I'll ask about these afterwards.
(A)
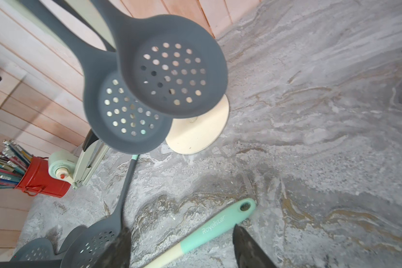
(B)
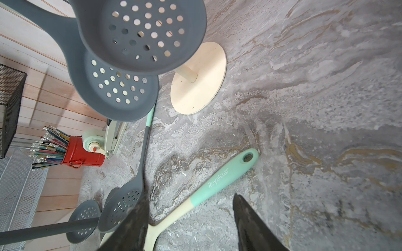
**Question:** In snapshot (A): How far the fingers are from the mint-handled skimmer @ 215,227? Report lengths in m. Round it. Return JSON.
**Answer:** {"estimate_m": 0.12}

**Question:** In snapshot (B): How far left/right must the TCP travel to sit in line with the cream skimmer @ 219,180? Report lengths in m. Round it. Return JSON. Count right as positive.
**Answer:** {"right_m": 0.03}

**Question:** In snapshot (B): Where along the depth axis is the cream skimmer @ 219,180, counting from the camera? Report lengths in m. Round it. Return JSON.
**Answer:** {"estimate_m": 0.17}

